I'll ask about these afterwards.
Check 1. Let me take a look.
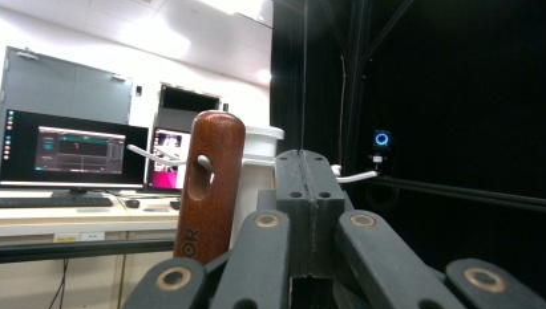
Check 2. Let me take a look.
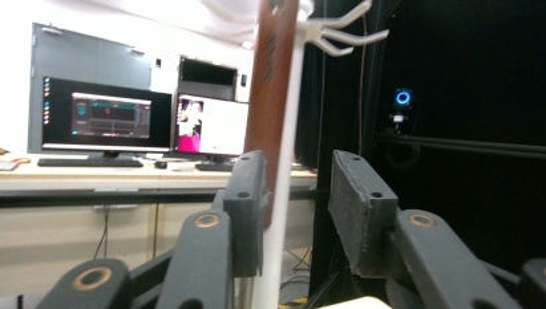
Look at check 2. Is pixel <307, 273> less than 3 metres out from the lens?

Yep.

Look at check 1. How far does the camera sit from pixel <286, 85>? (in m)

1.78

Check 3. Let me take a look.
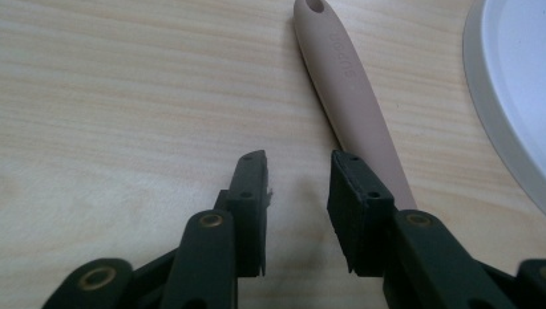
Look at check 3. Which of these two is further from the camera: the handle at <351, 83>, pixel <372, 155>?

handle at <351, 83>

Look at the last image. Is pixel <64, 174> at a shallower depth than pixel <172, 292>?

Nope.

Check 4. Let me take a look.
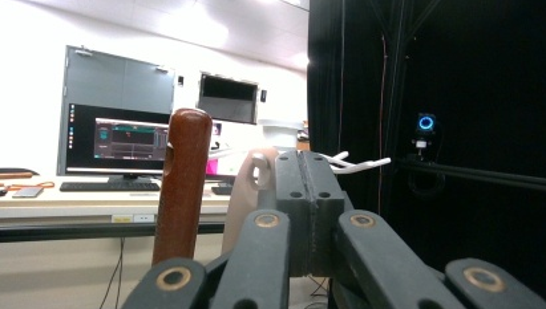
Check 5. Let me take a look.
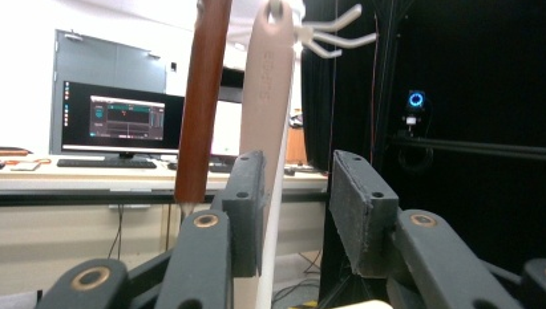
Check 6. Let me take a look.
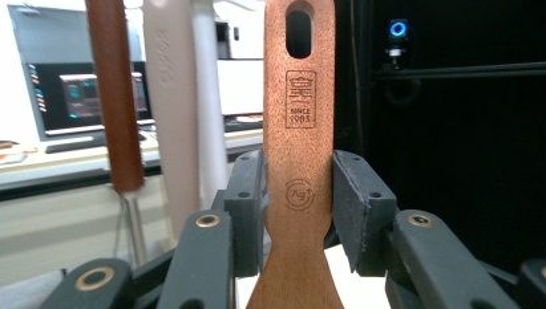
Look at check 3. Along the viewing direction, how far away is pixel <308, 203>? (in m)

0.12

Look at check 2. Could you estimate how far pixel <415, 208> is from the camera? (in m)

1.34

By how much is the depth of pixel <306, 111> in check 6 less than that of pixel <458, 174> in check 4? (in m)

1.02

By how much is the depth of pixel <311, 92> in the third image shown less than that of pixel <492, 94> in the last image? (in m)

0.89

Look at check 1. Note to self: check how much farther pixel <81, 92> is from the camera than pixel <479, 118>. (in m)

2.49

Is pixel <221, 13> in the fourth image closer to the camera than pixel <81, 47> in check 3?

Nope.

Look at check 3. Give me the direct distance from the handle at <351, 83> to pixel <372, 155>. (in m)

0.04

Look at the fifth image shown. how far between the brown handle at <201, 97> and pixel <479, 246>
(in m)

1.33

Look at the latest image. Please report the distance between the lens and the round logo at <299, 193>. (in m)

0.10

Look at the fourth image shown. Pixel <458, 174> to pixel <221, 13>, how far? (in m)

3.30

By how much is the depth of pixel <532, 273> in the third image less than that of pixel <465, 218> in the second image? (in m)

1.09

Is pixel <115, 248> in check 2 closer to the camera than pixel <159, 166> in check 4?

Yep.

